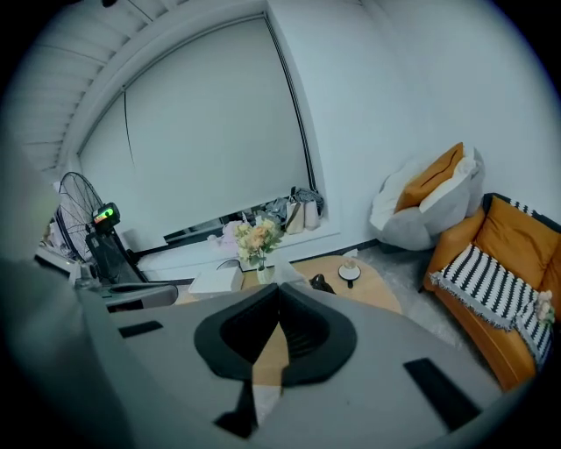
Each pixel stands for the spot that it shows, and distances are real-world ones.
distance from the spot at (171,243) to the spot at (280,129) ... 67 inches
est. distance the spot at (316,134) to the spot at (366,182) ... 20 inches
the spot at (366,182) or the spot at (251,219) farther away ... the spot at (251,219)
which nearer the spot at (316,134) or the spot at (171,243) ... the spot at (316,134)
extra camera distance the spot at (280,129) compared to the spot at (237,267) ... 14 inches
